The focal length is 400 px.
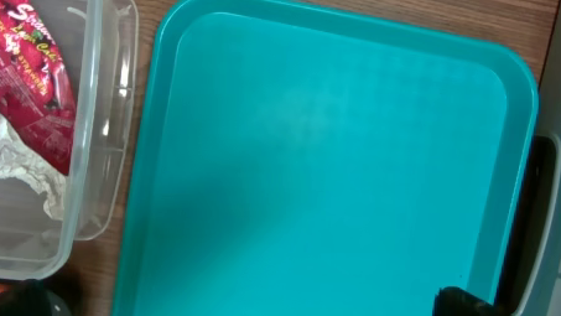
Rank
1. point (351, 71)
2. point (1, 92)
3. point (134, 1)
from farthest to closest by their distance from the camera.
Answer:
1. point (351, 71)
2. point (134, 1)
3. point (1, 92)

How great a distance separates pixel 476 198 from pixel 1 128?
14.27 inches

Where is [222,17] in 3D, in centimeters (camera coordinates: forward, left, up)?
(30.5, 4.5, 10.7)

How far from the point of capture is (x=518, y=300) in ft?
1.110

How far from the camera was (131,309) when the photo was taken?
1.018 ft

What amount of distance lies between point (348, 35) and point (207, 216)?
18.0 centimetres

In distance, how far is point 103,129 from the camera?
291mm

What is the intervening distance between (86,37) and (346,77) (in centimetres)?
19.8

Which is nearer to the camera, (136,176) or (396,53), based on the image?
(136,176)

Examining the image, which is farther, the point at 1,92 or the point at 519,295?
the point at 519,295

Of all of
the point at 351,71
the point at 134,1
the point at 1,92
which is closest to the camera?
the point at 1,92

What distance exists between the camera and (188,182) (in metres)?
0.311

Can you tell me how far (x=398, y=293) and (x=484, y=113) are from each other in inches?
6.52

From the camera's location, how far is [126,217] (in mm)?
296

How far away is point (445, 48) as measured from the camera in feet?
1.087

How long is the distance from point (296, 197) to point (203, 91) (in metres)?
0.112

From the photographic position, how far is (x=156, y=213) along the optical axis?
309 millimetres

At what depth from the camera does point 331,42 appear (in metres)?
0.321

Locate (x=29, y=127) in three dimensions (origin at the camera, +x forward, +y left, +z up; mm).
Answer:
(260, 172, 21)

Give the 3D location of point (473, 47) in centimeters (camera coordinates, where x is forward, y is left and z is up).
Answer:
(33.0, -15.0, 8.6)

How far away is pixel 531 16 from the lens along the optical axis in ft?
1.151

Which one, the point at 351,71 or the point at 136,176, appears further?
the point at 351,71

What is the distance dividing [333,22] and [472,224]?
0.671ft
